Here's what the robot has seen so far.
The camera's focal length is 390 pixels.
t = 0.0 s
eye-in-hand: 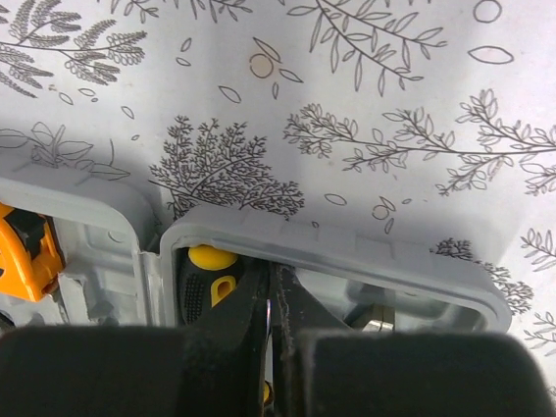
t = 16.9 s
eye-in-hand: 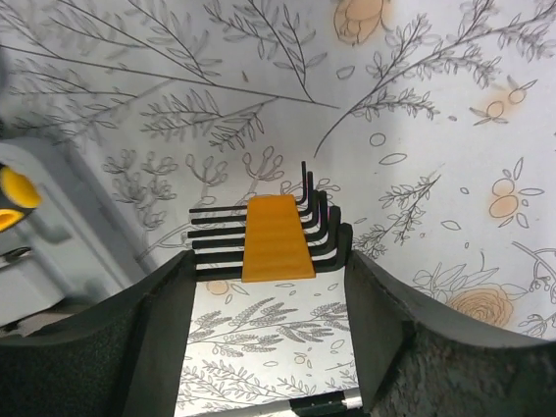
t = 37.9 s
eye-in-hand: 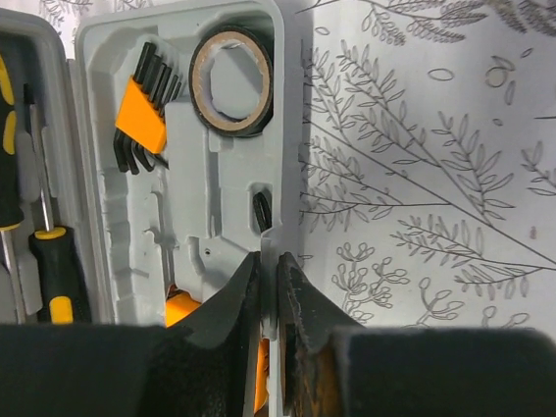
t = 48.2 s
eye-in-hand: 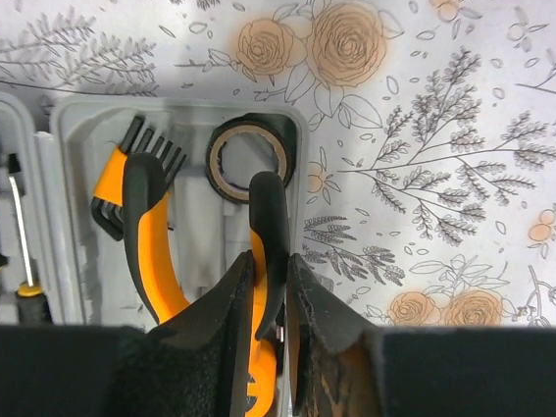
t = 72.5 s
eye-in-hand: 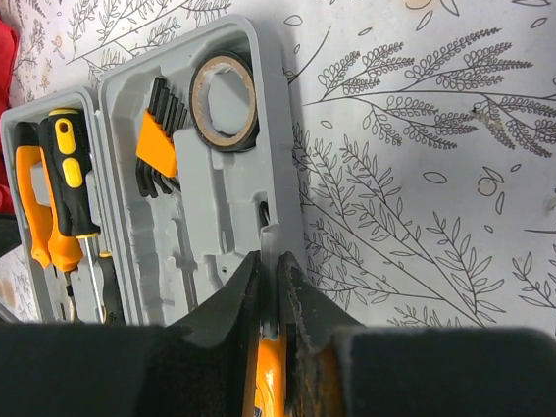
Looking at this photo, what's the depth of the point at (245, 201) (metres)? Roughly 0.174 m from the viewpoint.
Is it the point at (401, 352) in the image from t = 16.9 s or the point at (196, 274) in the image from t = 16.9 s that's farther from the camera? My answer is the point at (196, 274) in the image from t = 16.9 s.
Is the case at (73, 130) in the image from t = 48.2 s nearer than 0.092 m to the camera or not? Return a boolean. false
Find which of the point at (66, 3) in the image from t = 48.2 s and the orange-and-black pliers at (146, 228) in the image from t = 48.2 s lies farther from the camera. It's the point at (66, 3) in the image from t = 48.2 s.
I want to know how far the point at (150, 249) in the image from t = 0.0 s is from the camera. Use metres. 0.155 m.
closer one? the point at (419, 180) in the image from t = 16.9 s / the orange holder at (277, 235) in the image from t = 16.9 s Looks like the orange holder at (277, 235) in the image from t = 16.9 s.
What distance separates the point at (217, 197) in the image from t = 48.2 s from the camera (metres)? About 0.196 m from the camera.
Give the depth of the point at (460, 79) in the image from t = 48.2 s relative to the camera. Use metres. It's roughly 0.197 m from the lens.
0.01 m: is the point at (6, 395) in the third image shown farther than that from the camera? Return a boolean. true
